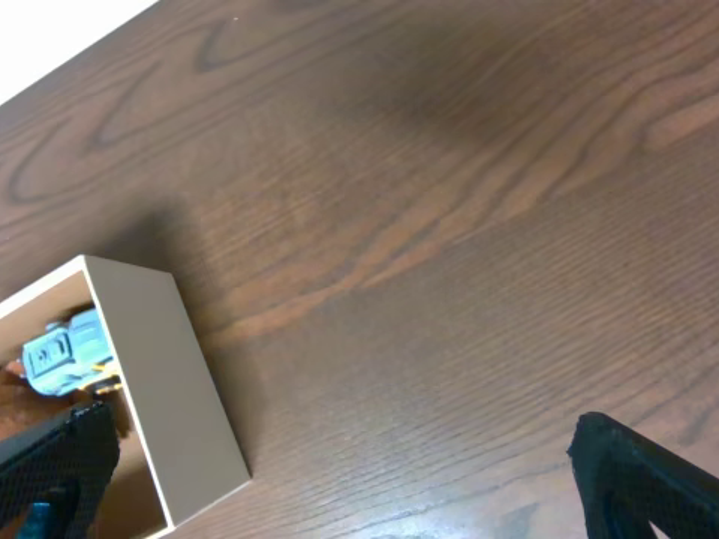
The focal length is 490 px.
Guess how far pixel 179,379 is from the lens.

Roughly 34.7 cm from the viewpoint.

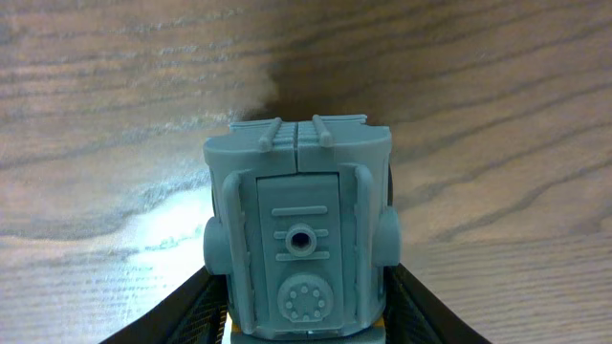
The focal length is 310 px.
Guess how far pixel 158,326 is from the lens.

Roughly 5.9 cm from the viewpoint.

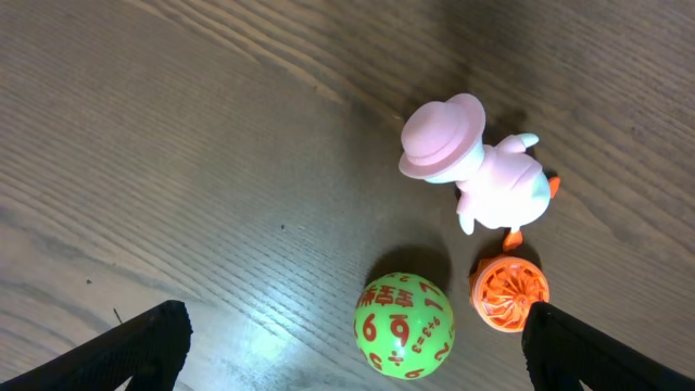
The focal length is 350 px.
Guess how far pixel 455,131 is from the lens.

Roughly 21.2 cm from the viewpoint.

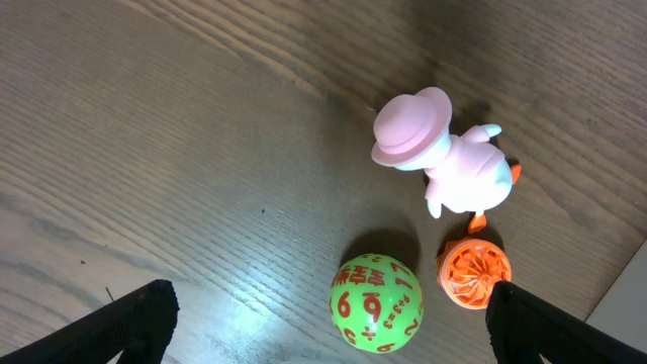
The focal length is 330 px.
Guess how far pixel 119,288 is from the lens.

Roughly 27.3 cm from the viewpoint.

